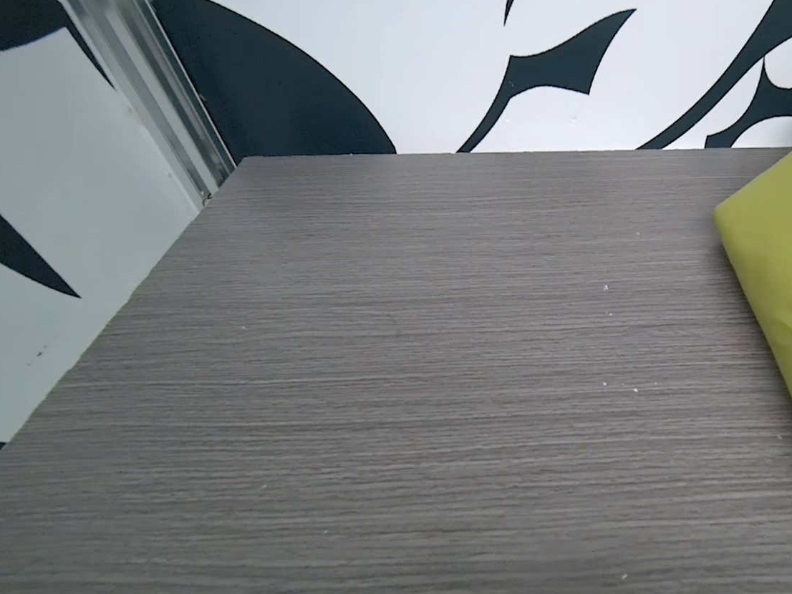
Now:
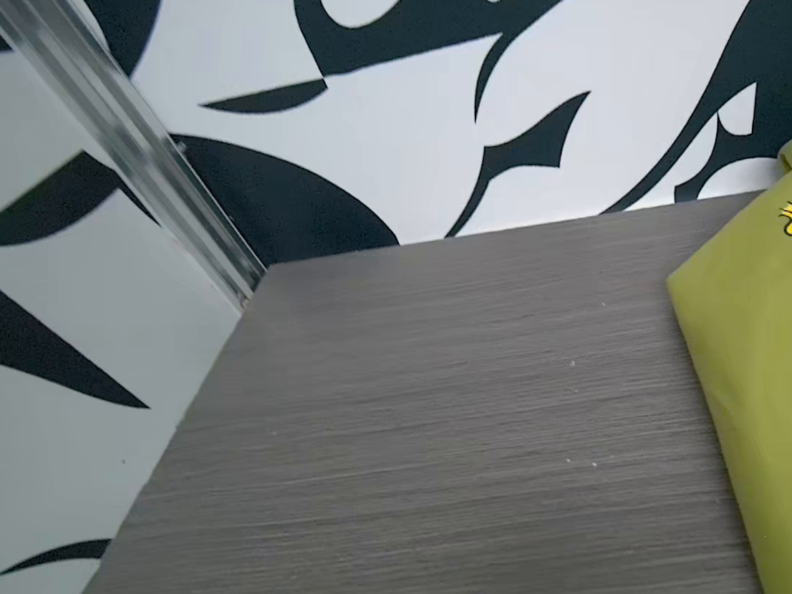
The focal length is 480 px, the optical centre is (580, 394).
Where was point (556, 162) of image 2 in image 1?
[586, 88]
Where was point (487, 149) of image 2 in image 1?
[512, 60]
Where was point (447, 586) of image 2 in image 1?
[460, 508]
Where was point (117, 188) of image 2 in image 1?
[63, 27]
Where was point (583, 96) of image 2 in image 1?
[627, 14]
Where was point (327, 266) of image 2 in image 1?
[314, 166]
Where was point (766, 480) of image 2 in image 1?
out of view
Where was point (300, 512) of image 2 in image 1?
[273, 415]
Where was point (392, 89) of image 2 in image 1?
out of view
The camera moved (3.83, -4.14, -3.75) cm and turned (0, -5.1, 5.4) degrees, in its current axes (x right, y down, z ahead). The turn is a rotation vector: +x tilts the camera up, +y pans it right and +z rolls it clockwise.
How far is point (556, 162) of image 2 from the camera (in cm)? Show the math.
Same point in image 1: (586, 88)
Lens distortion: small, but non-square pixels can throw off triangulation
Depth ≈ 43.2 cm
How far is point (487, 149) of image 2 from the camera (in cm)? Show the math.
Same point in image 1: (512, 60)
Lens distortion: small, but non-square pixels can throw off triangulation
Depth ≈ 42.3 cm
